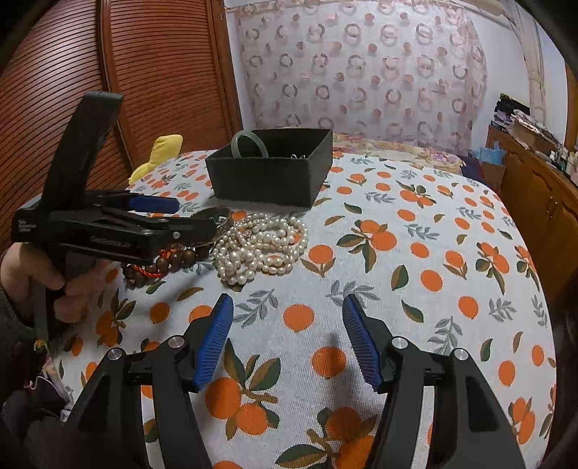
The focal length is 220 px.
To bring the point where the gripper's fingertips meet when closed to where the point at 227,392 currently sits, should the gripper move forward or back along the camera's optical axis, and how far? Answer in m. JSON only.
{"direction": "back", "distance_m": 0.020}

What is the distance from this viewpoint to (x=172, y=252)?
188 mm

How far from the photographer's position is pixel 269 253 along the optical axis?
192 millimetres

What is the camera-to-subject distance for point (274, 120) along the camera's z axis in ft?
6.748

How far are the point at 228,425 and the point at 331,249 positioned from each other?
156 millimetres

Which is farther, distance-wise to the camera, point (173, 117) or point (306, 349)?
point (173, 117)

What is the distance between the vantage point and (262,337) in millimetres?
136

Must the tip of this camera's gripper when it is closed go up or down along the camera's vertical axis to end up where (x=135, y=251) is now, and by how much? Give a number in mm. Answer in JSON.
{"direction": "up", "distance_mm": 32}

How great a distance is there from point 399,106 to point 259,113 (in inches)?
54.96

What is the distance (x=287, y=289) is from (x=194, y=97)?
4.009ft

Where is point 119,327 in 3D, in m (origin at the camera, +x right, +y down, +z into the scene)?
(-0.147, 0.073, 0.143)

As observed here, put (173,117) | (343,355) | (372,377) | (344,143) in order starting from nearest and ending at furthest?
(372,377)
(343,355)
(173,117)
(344,143)

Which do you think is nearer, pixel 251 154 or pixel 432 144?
pixel 251 154

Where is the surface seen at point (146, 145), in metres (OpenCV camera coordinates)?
(-0.616, -0.426, 0.757)

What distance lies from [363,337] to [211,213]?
0.644ft

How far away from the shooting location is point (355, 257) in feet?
0.587

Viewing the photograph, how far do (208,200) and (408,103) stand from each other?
2021mm

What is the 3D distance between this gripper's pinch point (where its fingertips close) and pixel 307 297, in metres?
0.031

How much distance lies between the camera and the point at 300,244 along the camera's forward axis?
192mm

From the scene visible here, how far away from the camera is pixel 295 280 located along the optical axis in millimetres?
169

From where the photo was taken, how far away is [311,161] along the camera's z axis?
207mm

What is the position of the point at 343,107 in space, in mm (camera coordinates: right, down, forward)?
(508, -1253, 1724)

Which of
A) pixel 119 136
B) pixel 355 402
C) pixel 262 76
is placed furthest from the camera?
pixel 262 76

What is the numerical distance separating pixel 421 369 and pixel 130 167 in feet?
3.465

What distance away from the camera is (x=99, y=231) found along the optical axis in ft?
0.311

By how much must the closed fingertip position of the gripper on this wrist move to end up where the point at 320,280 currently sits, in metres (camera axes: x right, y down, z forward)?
(0.024, -0.008, 0.037)

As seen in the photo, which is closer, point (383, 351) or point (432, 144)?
point (383, 351)
